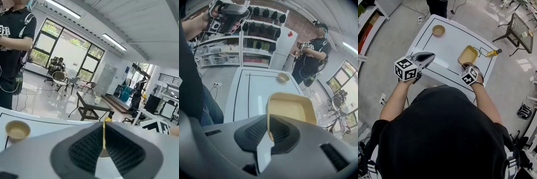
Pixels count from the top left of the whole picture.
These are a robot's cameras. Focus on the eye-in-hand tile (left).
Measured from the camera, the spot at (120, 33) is 2.6 m away.
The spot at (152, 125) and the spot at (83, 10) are 3.0 m apart.
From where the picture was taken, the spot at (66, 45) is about 3.9 m away.
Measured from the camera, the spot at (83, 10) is 2.0 m away.
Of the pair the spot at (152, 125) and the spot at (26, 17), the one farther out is the spot at (26, 17).
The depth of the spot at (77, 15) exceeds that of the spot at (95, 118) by 0.3 m.
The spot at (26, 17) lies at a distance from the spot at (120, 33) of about 2.9 m.
